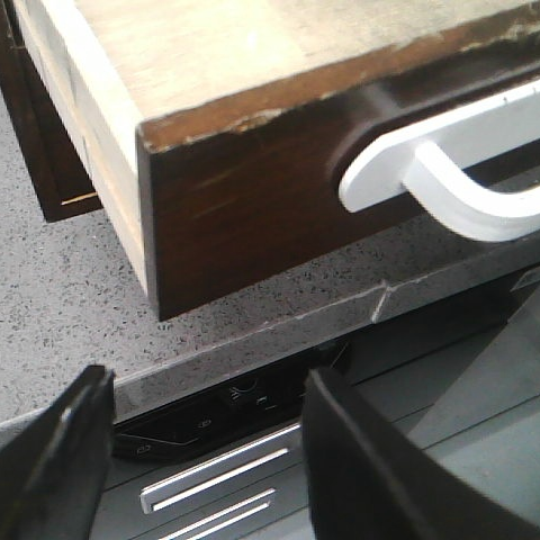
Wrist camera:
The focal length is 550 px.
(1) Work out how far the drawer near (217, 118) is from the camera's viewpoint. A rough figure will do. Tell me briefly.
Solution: Roughly 12 centimeters.
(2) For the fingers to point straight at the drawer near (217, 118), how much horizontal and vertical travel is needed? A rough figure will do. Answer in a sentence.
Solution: It needs 0 centimeters right and 6 centimeters up.
